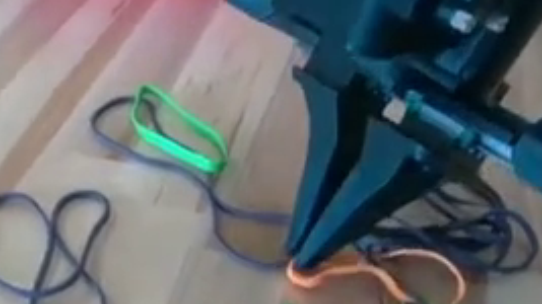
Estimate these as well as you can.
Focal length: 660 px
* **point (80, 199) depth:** 30.3cm.
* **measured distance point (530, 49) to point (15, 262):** 37.2cm.
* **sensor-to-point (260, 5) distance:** 28.6cm.
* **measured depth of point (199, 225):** 29.8cm.
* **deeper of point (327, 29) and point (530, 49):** Point (530, 49).
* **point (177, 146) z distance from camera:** 33.4cm.
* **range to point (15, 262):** 26.7cm.
